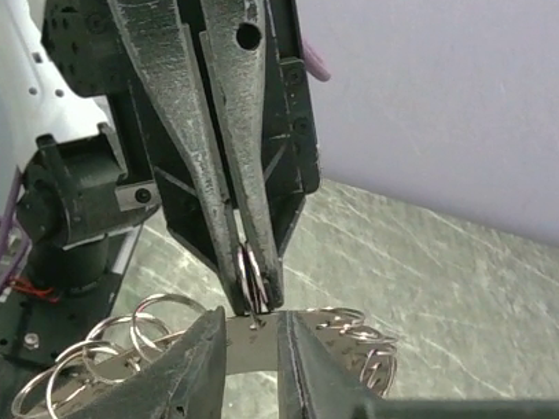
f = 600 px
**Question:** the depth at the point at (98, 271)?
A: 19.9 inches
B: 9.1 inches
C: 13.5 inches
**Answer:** A

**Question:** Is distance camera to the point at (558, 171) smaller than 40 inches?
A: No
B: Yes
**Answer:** B

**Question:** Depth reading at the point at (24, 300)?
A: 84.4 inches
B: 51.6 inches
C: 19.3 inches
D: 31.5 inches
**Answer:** C

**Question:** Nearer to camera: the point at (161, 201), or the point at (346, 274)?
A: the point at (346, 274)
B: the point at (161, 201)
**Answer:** B

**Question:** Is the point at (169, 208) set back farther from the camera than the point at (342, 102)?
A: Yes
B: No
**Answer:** B

